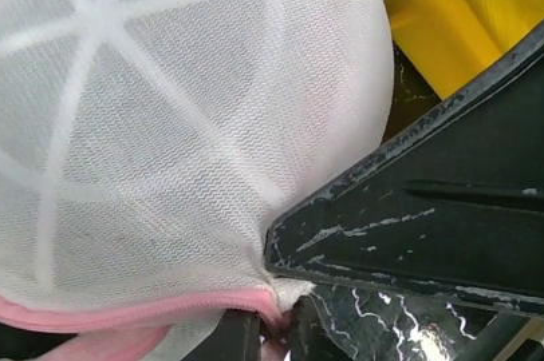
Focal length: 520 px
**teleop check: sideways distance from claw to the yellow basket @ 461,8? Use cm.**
7.4 centimetres to the right

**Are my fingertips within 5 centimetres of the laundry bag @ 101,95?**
nope

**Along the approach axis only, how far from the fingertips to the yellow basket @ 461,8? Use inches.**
around 5.2 inches

